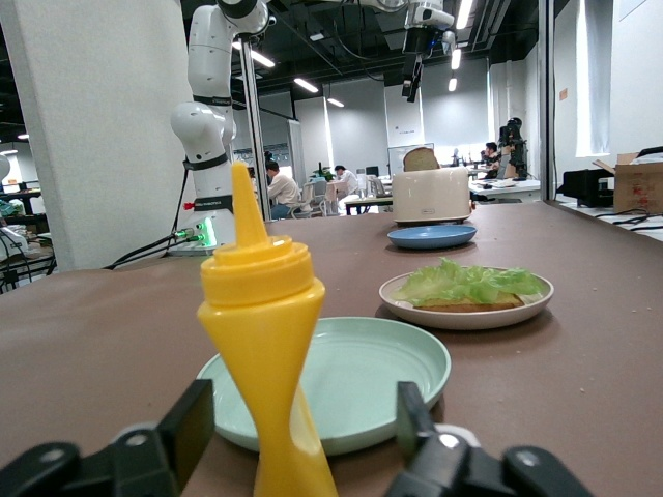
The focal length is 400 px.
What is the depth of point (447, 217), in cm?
118.6
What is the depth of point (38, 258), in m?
1.451
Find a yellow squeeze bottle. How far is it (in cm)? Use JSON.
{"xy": [259, 311], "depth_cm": 12.3}
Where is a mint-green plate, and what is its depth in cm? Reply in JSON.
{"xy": [357, 359], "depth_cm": 36.3}
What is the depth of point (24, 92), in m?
0.954
